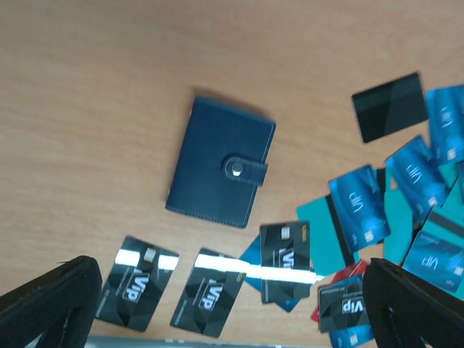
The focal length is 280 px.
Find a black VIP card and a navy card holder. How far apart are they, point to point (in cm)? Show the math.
Black VIP card: at (143, 266), depth ≈ 26.7 cm
Navy card holder: at (221, 168), depth ≈ 25.2 cm
Gap in the image plane ≈ 11.8 cm
Depth gap = 26.7 − 25.2 = 1.5 cm
Distance = √(gap in the image plane² + depth gap²) = √(11.8² + 1.5²) = 11.9 cm
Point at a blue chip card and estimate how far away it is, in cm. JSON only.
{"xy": [355, 191], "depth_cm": 30.2}
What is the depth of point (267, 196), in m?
0.28
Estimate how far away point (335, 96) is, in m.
0.29
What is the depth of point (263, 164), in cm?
25.9
